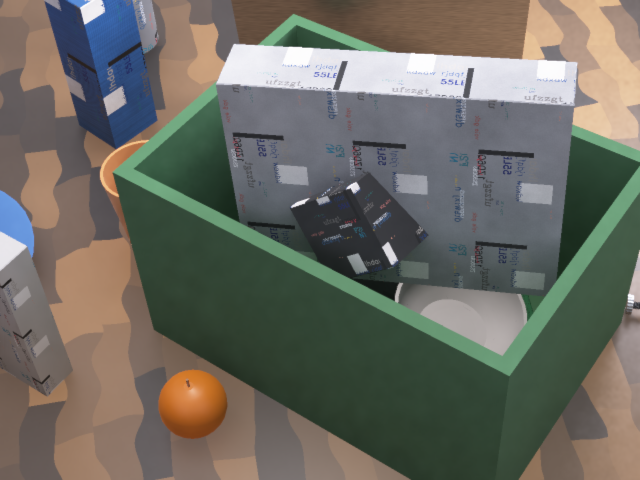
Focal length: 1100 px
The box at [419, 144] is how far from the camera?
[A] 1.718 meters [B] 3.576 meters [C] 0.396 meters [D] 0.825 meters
D
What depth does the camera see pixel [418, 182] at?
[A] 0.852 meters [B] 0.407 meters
A
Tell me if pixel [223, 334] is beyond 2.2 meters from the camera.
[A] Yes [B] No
B
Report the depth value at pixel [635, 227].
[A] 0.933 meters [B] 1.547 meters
A
